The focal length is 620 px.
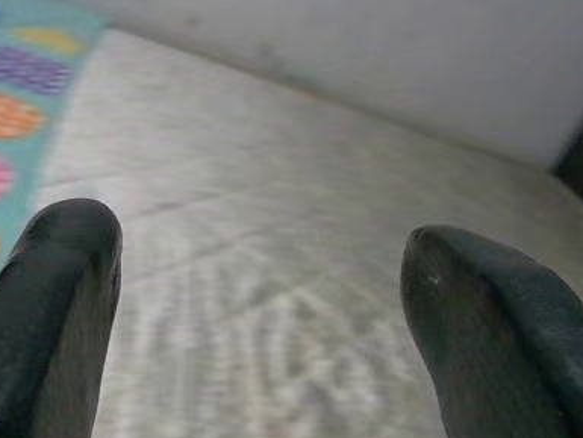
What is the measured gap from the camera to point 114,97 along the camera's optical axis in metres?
1.012

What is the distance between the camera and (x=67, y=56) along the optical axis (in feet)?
3.481

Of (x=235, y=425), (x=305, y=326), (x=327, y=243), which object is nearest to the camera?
(x=235, y=425)

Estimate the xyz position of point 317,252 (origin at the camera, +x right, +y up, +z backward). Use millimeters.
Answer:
(35, -46, -868)

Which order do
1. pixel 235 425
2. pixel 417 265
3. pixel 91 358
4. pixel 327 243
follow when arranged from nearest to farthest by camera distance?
pixel 91 358 → pixel 417 265 → pixel 235 425 → pixel 327 243

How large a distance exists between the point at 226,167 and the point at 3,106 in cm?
34.1

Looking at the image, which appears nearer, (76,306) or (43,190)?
(76,306)

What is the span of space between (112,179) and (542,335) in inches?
30.92

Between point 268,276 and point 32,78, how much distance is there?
0.512m

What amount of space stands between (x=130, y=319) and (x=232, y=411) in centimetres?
13.7

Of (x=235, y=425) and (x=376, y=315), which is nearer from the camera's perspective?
(x=235, y=425)

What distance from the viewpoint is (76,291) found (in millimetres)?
71

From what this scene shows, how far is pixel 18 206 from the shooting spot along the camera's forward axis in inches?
26.87

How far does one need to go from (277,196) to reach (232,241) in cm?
17.7

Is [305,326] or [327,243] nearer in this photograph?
[305,326]

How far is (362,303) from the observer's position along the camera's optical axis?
808 millimetres

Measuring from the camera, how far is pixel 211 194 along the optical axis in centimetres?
87.5

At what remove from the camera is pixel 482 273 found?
82mm

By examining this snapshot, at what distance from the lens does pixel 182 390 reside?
56.4 cm

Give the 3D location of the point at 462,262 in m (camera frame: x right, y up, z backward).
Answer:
(0.023, -0.006, -0.087)

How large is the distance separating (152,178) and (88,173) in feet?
0.299

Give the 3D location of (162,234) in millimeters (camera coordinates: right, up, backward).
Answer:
(-158, -19, -752)

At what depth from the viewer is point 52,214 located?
0.295ft
